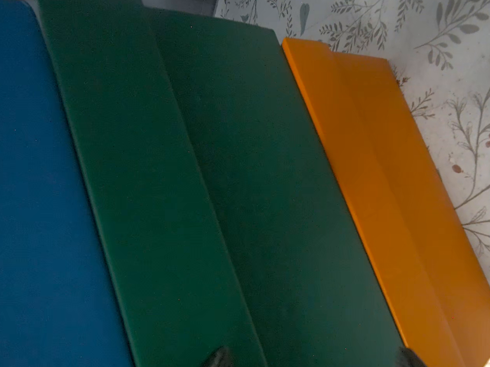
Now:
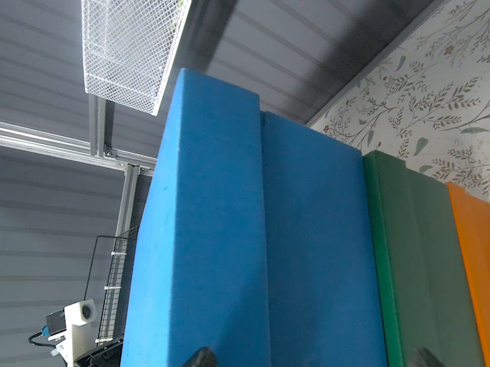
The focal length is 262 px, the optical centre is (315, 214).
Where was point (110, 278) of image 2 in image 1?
hidden
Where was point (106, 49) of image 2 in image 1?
out of view
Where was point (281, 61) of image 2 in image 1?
out of view
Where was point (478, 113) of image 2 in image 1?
out of view
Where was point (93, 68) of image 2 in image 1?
out of view
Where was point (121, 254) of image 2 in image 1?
hidden
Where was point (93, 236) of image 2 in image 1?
hidden
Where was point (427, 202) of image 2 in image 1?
[232, 74]
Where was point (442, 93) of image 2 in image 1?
out of view
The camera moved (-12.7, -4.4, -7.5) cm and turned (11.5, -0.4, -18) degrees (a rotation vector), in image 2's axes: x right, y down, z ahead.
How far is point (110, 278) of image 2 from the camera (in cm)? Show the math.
Match in image 1: hidden, so can't triangulate
Estimated depth ≈ 73.2 cm
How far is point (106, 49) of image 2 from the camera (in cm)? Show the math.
Match in image 1: out of view, so can't triangulate
Estimated depth ≈ 37.7 cm
